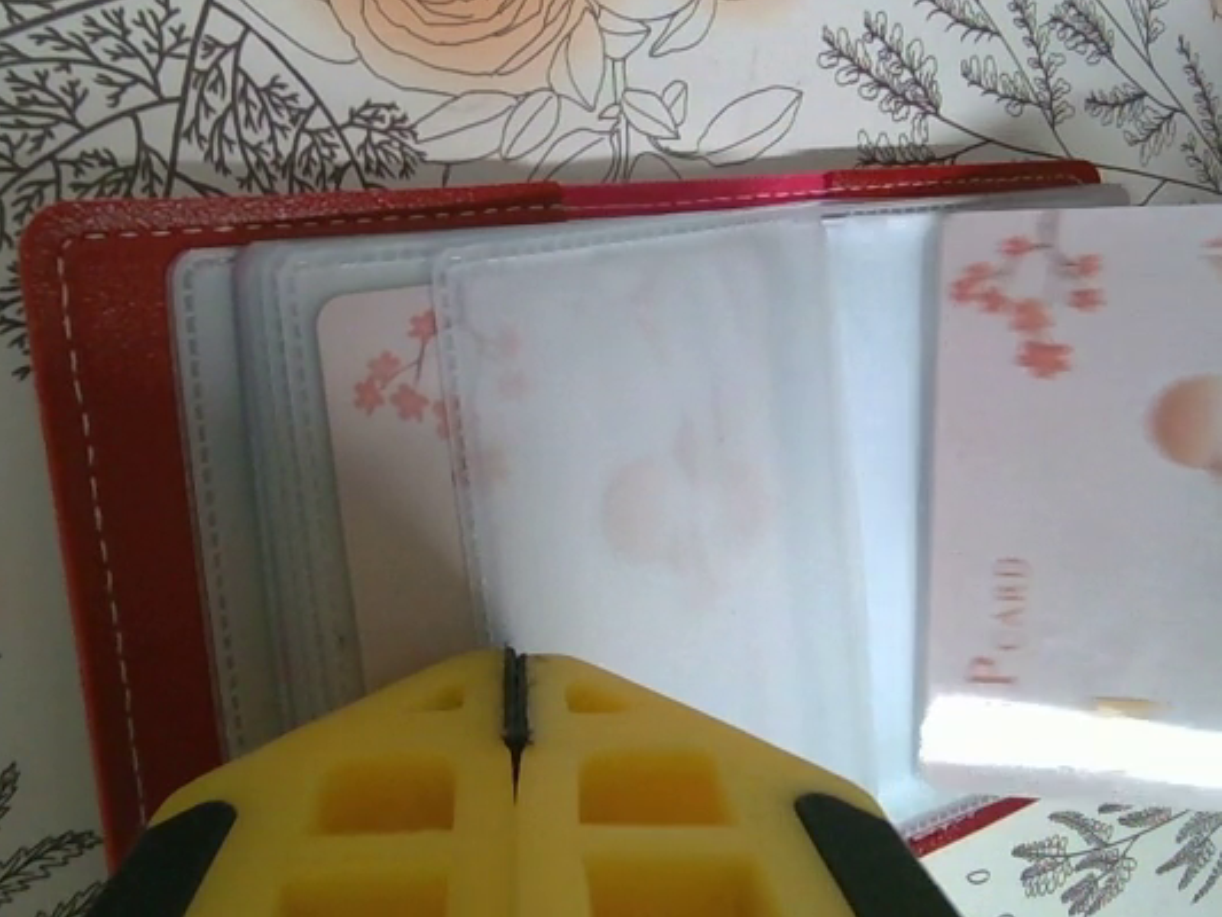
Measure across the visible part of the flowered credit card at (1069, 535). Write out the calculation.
Physical span: about 7.9 cm
Opposite edges: (1069, 209), (1069, 794)
Span in the image = 794 - 209 = 585 px
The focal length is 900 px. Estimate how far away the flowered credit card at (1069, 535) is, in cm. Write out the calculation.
Depth = focal length * physical span / span in the image = 900 * 7.9 / 585 = 12.2 cm
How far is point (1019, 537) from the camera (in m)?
0.116
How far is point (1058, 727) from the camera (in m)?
0.117
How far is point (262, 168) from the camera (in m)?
0.097
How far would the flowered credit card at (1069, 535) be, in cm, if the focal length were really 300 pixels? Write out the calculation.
Depth = focal length * physical span / span in the image = 300 * 7.9 / 585 = 4.1 cm
